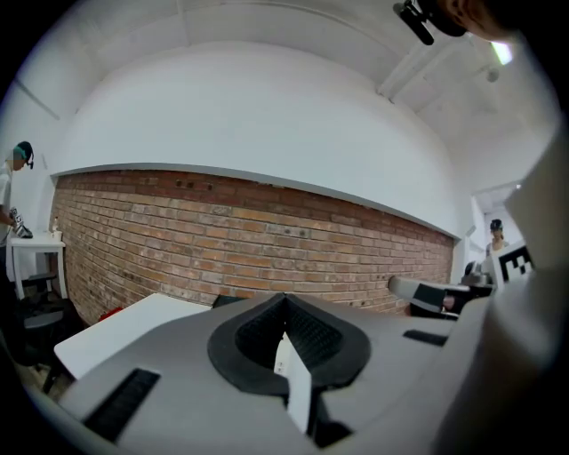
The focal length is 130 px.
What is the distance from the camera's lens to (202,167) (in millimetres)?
545

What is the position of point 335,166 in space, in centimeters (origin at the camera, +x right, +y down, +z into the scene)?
(27.1, -32.6, 65.4)

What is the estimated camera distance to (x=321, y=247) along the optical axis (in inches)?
29.41

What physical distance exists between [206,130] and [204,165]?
0.719 feet

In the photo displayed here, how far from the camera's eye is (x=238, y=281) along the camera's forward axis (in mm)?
645

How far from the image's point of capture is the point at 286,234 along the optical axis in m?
0.72

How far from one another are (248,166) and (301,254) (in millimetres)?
520

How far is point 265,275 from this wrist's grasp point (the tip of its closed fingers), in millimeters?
606

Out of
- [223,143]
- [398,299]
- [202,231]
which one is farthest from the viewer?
[398,299]

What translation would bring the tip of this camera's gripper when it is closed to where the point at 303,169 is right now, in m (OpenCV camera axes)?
(0.083, -0.337, 0.505)

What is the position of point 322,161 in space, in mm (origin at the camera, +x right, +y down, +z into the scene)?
(194, -345, 641)

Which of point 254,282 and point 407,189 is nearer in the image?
point 254,282

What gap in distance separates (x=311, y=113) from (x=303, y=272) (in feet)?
3.13

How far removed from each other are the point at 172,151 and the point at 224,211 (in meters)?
0.42

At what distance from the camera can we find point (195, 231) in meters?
0.62

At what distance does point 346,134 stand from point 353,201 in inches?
17.02

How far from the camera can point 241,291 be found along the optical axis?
0.64 m

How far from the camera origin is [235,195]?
0.68m

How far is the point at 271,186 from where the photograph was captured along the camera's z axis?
72.4 cm

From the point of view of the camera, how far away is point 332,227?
773 mm

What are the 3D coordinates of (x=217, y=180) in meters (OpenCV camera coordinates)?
(-0.370, -0.258, 0.670)

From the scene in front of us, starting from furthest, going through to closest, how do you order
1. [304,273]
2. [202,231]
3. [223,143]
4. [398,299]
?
[398,299]
[304,273]
[202,231]
[223,143]

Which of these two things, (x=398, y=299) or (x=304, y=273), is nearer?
(x=304, y=273)

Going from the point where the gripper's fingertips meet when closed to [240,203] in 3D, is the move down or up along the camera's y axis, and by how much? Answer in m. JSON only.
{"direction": "up", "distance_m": 0.184}

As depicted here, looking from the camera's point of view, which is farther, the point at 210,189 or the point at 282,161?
the point at 210,189

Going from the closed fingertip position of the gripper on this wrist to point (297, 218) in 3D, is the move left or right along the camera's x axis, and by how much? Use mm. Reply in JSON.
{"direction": "right", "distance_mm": 61}

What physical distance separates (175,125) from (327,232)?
42.04 inches
